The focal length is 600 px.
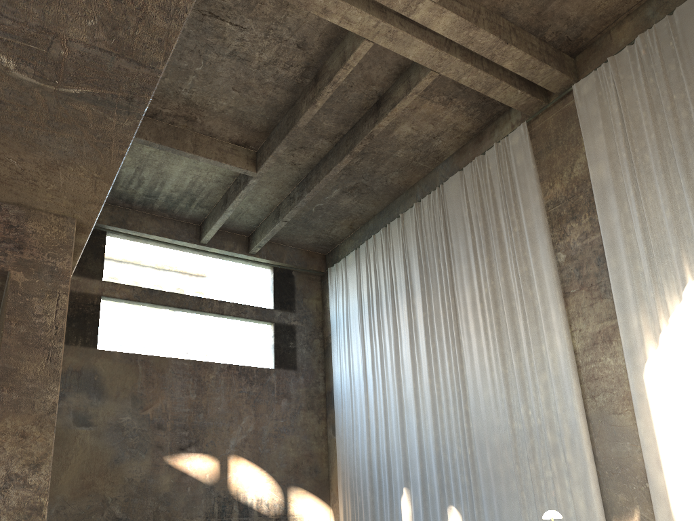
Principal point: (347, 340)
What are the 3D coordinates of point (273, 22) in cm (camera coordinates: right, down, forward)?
(-124, -535, 1002)

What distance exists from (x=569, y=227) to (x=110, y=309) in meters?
37.1

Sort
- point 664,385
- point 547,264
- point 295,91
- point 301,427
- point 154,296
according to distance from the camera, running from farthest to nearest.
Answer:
point 301,427 → point 154,296 → point 295,91 → point 547,264 → point 664,385

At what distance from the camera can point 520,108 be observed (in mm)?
11575

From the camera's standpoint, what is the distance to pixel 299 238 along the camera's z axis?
1732 cm

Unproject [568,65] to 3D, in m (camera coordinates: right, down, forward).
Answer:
(4.07, -5.06, 10.95)

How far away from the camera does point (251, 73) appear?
437 inches

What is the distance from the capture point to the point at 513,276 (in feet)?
37.8

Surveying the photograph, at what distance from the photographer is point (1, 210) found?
16.0 ft

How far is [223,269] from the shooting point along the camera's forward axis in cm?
4397

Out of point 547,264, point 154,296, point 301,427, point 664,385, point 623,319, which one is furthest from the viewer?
point 301,427

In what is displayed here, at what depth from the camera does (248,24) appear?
395 inches

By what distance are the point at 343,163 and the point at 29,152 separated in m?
9.33

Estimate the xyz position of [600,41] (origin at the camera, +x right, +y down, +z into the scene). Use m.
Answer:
(4.54, -5.36, 10.68)

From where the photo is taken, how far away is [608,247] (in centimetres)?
980

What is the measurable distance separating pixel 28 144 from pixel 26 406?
1.93 meters

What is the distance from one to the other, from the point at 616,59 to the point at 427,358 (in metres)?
6.70

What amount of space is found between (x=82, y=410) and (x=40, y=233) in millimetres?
9682

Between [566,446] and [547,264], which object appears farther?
[547,264]

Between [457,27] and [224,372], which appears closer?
[457,27]

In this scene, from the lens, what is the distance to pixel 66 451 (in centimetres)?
1324

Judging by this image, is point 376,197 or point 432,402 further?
point 376,197

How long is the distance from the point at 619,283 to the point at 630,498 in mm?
3353
